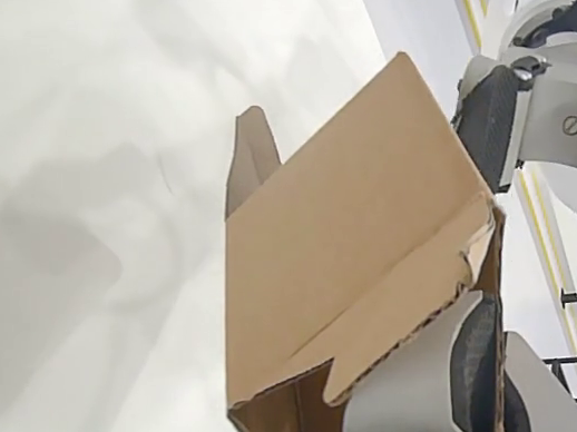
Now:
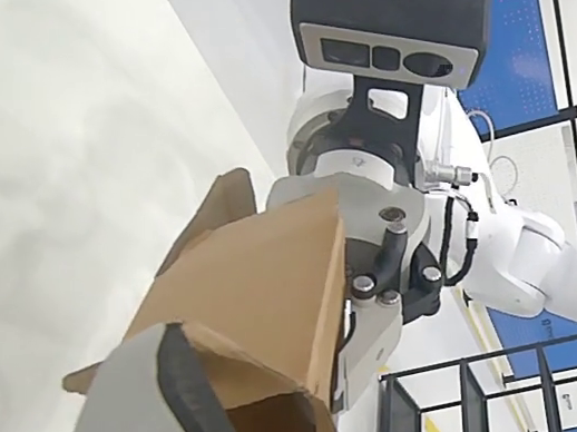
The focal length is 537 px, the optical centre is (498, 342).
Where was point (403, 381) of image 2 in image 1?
hidden
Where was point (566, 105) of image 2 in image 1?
out of view
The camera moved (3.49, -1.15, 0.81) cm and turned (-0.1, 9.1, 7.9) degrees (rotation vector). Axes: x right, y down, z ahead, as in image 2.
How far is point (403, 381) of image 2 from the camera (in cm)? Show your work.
Match in image 1: hidden, so can't triangulate
Depth by eye ≈ 255.4 cm
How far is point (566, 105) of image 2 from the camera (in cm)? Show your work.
Match in image 1: out of view, so can't triangulate
Depth by eye ≈ 316.0 cm
